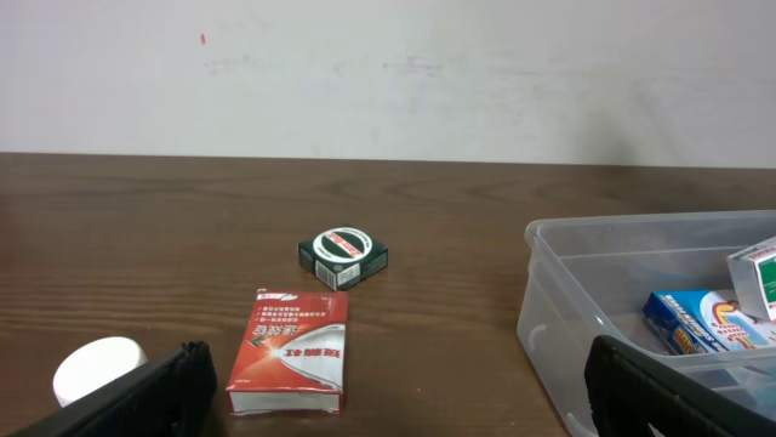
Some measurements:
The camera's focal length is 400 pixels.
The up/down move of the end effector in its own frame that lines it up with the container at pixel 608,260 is 96mm down.
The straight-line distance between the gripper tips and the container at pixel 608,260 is 281mm.
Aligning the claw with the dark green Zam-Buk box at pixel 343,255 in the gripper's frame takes 44mm to the left and 117mm down.
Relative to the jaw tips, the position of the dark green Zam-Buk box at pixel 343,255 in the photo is higher.
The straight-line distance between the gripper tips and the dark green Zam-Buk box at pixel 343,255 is 272mm.
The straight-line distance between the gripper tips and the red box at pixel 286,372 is 181mm.
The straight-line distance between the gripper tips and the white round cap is 139mm.
